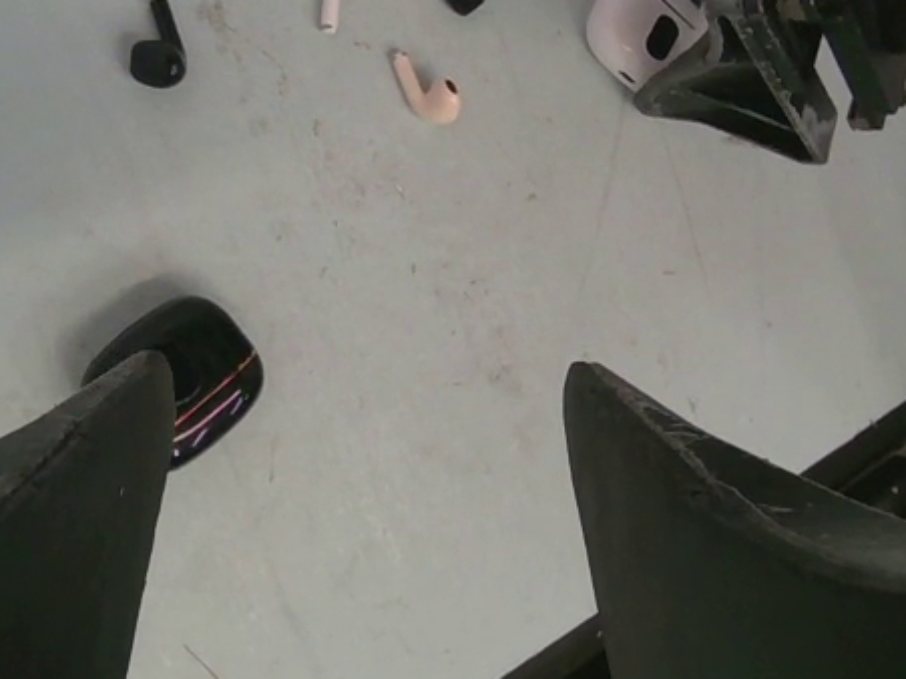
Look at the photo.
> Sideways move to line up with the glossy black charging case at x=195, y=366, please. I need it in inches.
It comes to 2.0 in left.
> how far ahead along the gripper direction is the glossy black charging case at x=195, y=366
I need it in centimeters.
Close to 6.7 cm.
